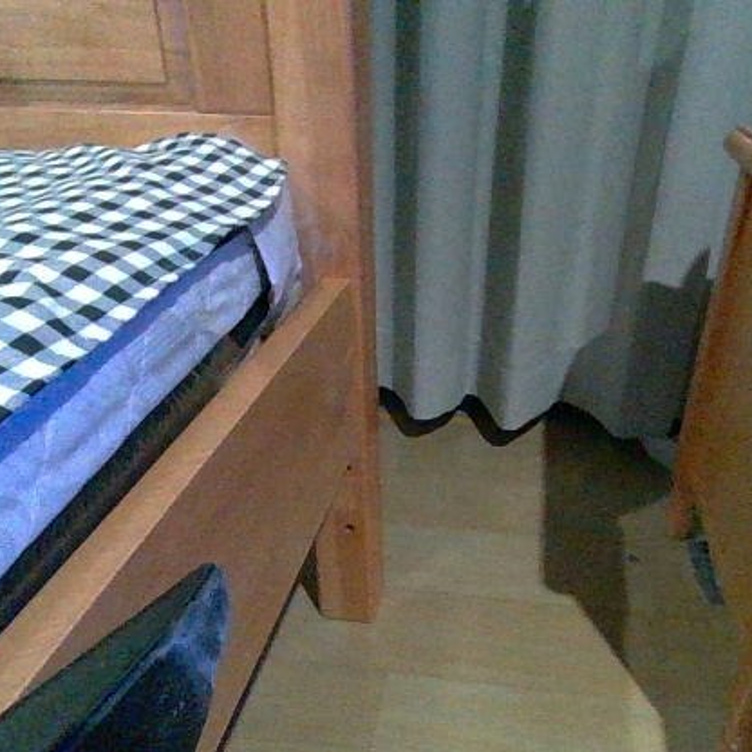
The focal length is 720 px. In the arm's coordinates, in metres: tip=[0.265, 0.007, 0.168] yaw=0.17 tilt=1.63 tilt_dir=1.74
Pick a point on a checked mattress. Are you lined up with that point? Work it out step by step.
Checked mattress: at (33, 272)
Where the gripper would land, going straight down: below the picture
Offset right in the picture ≈ -0.173 m
Offset up in the picture ≈ 0.207 m
Picture right, in the arm's axes = (cos(yaw), sin(yaw)) = (cos(0.17), sin(0.17)) = (0.986, 0.169)
Picture up, in the arm's axes = (-sin(yaw), cos(yaw)) = (-0.169, 0.986)
Move = offset right × picture right + offset up × picture up = -0.173 × (0.986, 0.169) + 0.207 × (-0.169, 0.986) = (-0.206, 0.175) m
New position = tip + move = (0.265, 0.007) + (-0.206, 0.175) = (0.059, 0.182) m
Length of the move = √((-0.206)² + 0.175²) = 0.270 m
Lined up (within 0.02 m)? 0.270 ≥ 0.02, so no
